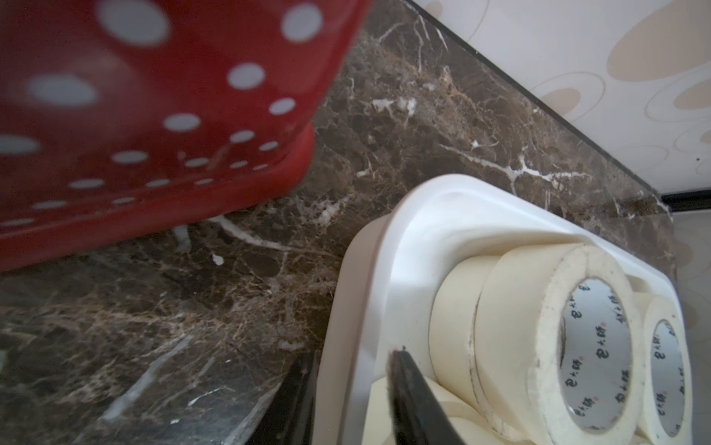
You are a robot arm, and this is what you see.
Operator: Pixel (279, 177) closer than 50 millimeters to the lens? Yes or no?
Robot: no
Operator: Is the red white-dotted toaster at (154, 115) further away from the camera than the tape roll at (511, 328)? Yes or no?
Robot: no
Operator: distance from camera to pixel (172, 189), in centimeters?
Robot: ~8.7 centimeters
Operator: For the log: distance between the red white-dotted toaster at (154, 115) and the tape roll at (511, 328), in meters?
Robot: ~0.169 meters
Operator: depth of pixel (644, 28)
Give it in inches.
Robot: ~9.6 inches
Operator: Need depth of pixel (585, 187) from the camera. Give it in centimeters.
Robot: ~32.9 centimeters
